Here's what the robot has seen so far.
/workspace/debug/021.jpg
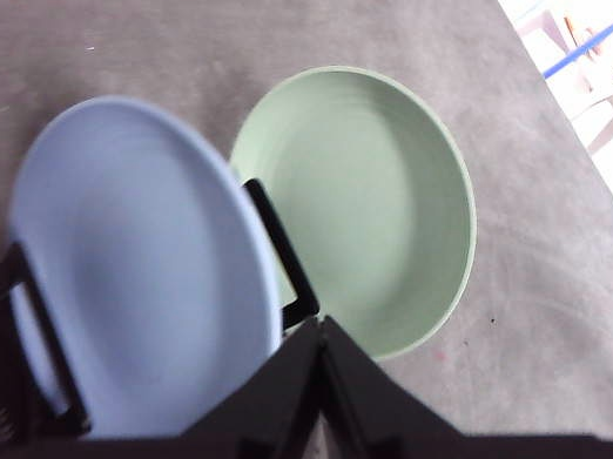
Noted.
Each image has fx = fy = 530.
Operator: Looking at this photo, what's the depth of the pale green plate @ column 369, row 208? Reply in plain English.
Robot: Seen from the camera, the pale green plate @ column 369, row 208 lies at a depth of 37.2 centimetres.
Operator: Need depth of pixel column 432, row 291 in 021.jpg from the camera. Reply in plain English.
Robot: The depth of pixel column 432, row 291 in 021.jpg is 33.8 centimetres.
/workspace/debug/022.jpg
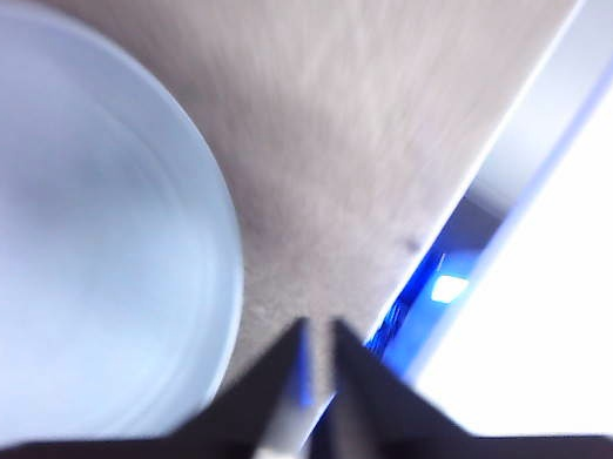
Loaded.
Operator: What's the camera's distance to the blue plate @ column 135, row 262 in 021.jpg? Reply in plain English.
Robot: Measured from the camera, the blue plate @ column 135, row 262 in 021.jpg is 30.3 centimetres away.
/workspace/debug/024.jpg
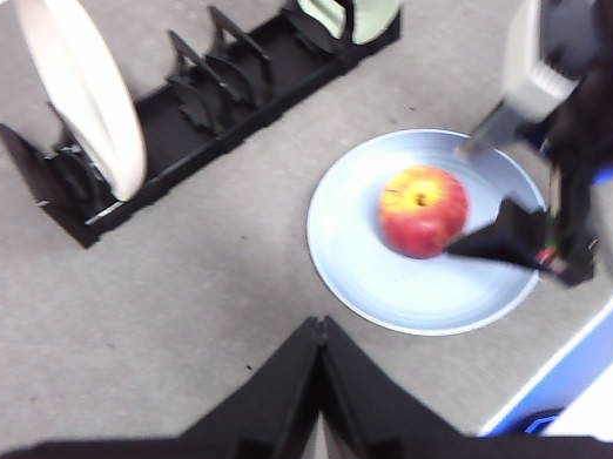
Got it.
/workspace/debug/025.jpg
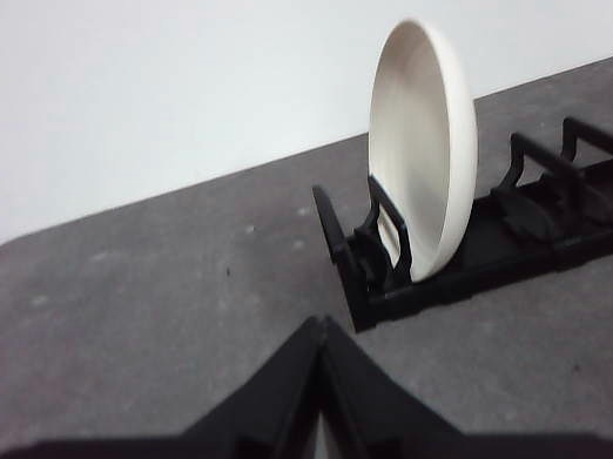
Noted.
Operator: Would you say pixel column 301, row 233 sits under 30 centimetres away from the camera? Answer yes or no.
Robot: no
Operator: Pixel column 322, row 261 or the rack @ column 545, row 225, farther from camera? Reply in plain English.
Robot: Of pixel column 322, row 261 and the rack @ column 545, row 225, the one with the larger depth is pixel column 322, row 261.
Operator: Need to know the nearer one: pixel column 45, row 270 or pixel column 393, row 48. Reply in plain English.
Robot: Comparing pixel column 45, row 270 and pixel column 393, row 48, the smaller distance from the camera belongs to pixel column 393, row 48.
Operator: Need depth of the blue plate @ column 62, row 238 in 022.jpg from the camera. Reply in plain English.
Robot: The photo places the blue plate @ column 62, row 238 in 022.jpg at a depth of 22.9 centimetres.
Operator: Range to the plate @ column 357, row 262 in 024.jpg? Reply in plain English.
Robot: The depth of the plate @ column 357, row 262 in 024.jpg is 46.4 centimetres.
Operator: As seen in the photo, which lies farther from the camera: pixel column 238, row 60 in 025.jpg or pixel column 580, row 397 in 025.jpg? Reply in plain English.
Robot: Of the two, pixel column 238, row 60 in 025.jpg and pixel column 580, row 397 in 025.jpg, the farther is pixel column 238, row 60 in 025.jpg.
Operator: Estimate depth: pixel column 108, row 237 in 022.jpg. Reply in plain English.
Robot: Looking through the camera, pixel column 108, row 237 in 022.jpg is about 23.0 centimetres away.
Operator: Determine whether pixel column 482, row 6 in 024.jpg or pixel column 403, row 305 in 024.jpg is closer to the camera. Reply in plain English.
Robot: In the depth comparison of pixel column 482, row 6 in 024.jpg and pixel column 403, row 305 in 024.jpg, the closer one is pixel column 403, row 305 in 024.jpg.
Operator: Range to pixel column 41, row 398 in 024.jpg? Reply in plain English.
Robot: The depth of pixel column 41, row 398 in 024.jpg is 45.1 centimetres.
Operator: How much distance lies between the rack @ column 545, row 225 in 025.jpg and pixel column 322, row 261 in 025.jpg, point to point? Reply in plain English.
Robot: Straight-line distance, the rack @ column 545, row 225 in 025.jpg to pixel column 322, row 261 in 025.jpg: 20.1 centimetres.
